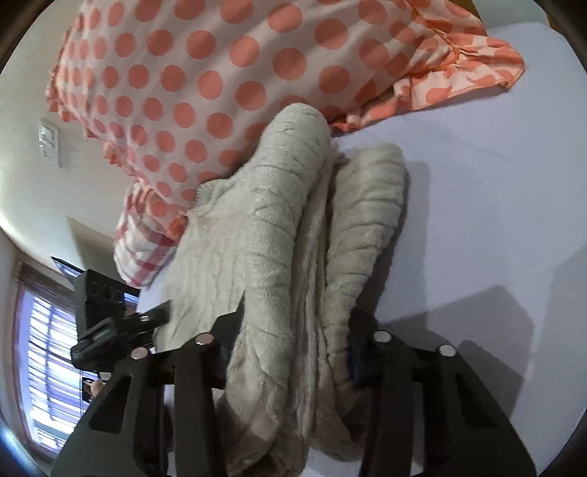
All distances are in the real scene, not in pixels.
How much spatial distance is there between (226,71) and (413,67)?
0.544 feet

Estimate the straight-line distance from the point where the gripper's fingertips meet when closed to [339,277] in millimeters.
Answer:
41

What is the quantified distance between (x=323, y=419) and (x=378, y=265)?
0.087 metres

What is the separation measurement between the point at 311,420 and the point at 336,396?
17mm

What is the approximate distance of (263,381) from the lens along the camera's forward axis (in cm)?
6.8

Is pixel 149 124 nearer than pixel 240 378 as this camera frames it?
No

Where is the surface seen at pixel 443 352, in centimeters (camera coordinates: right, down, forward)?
(5.5, 4.1, 6.2)

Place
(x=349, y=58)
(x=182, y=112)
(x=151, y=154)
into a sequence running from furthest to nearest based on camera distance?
1. (x=151, y=154)
2. (x=182, y=112)
3. (x=349, y=58)

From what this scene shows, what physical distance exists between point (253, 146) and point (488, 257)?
0.220 m

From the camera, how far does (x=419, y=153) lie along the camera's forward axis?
0.129 metres

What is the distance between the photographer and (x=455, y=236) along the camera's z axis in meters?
0.096

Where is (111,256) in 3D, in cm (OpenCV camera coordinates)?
(-92.6, 8.2, 87.3)

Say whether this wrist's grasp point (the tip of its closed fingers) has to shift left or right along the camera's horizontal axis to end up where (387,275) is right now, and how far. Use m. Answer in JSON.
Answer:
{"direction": "right", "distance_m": 0.051}

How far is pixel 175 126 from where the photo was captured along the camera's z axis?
0.193 m

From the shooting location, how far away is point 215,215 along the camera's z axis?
9.11 inches

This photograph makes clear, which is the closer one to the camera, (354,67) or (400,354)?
(400,354)

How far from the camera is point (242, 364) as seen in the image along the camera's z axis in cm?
7.2

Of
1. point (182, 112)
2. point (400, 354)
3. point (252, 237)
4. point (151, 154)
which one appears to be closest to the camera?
point (400, 354)

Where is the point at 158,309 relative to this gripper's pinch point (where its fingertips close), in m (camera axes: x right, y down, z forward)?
(-0.135, 0.031, 0.058)

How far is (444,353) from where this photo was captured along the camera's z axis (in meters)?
0.062

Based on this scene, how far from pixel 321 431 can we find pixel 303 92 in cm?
22.4

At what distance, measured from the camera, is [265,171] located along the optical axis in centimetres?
9.5

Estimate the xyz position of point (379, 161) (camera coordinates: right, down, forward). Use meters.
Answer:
(0.047, -0.043, 0.113)

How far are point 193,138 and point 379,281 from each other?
21.8 cm

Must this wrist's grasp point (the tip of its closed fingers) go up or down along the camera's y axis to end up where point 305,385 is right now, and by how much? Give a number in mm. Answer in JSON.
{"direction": "down", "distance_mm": 19}

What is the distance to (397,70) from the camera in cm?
14.1

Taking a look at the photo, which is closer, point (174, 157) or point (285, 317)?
point (285, 317)
